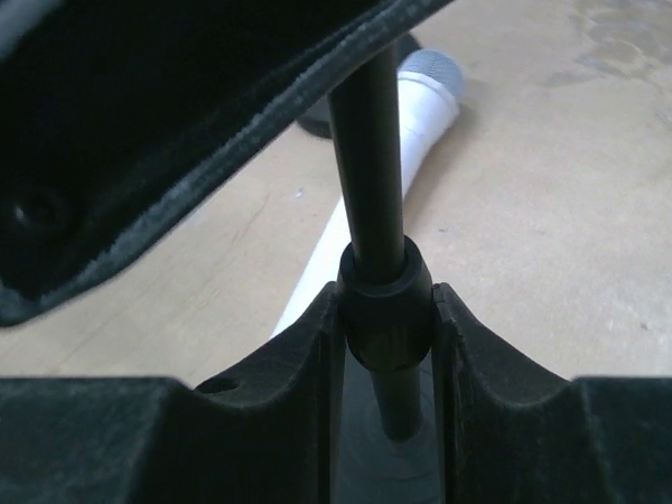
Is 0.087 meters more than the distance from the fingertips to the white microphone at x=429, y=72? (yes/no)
No.
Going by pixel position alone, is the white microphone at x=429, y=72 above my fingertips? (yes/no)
Yes.
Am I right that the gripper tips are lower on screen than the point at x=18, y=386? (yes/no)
No.
